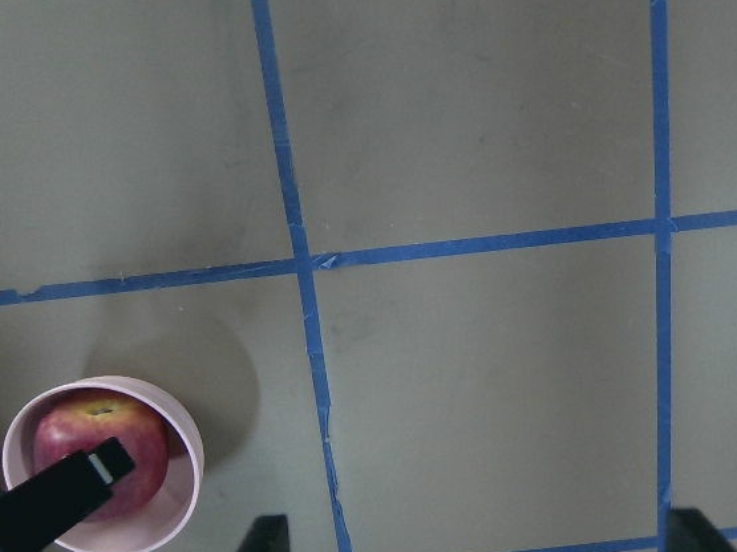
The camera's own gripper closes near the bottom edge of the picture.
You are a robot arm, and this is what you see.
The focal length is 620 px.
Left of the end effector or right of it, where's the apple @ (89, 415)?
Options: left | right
left
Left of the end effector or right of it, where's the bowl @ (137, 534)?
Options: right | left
left
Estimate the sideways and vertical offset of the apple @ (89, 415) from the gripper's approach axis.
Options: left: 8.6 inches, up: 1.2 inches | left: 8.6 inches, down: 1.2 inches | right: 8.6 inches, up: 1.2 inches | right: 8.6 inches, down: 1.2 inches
left: 8.6 inches, down: 1.2 inches
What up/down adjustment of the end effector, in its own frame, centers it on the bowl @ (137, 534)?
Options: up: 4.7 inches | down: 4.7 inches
down: 4.7 inches
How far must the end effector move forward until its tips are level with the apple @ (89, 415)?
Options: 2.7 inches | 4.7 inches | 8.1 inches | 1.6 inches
8.1 inches
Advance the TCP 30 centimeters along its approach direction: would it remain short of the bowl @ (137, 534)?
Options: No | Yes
No
